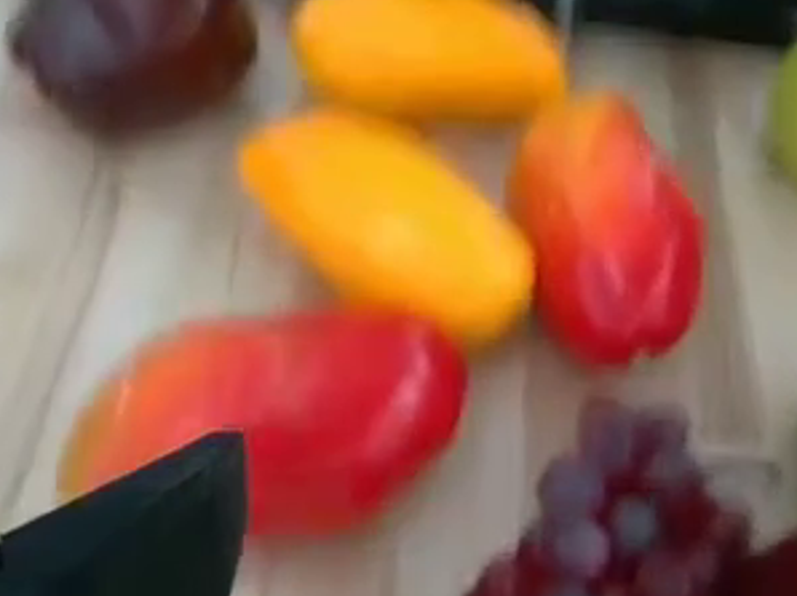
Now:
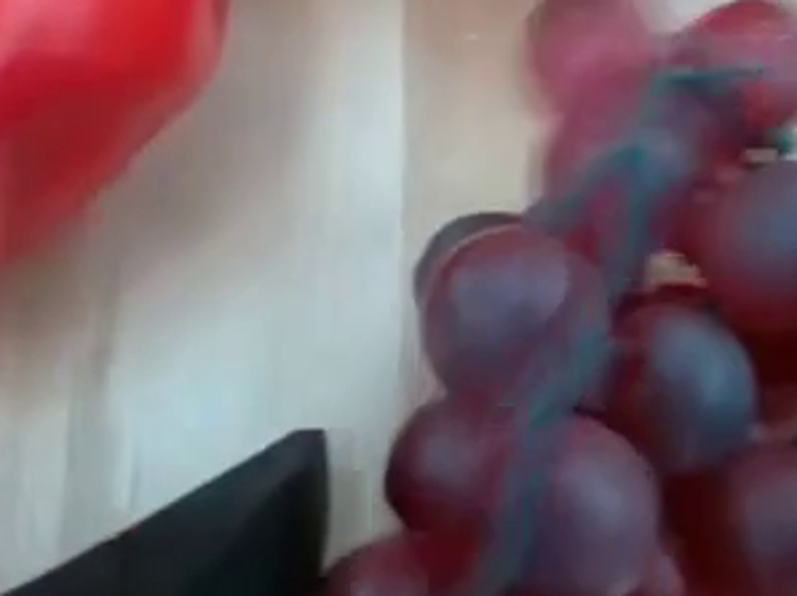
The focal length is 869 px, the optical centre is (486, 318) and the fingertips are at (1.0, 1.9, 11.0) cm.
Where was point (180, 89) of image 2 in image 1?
[439, 449]
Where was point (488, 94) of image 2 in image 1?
[561, 435]
